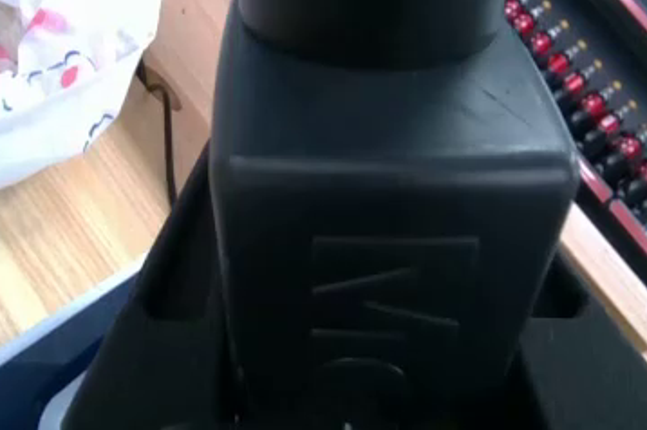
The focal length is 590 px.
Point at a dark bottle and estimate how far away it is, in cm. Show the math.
Location: (624, 150)
Opposite edges: (606, 177), (644, 125)
Span in pixels = √((644 - 606)² + (177 - 125)²) = 64 px
Physical span ≈ 20.6 cm
Depth = focal length · physical span / span in pixels = 590 · 20.6 / 64 = 189.9 cm
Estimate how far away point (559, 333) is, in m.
0.079
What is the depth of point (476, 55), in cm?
6.8
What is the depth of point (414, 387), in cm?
7.5
